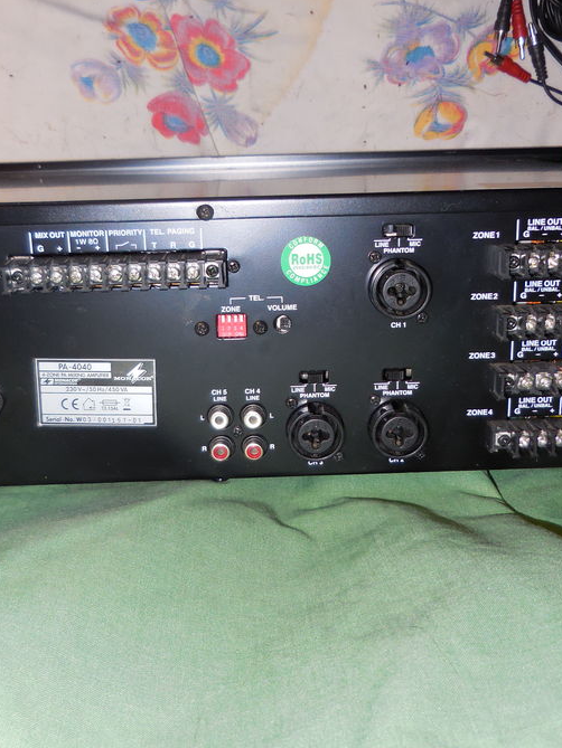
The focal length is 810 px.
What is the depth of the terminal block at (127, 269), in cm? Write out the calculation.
Edges: (0, 274), (228, 269)
Physical size: about 9.1 cm
Size in the image = sqrt((228 - 0)^2 + (274 - 269)^2) = 228 px
Distance from the camera = focal length * physical size / size in the image = 810 * 9.1 / 228 = 32.3 cm
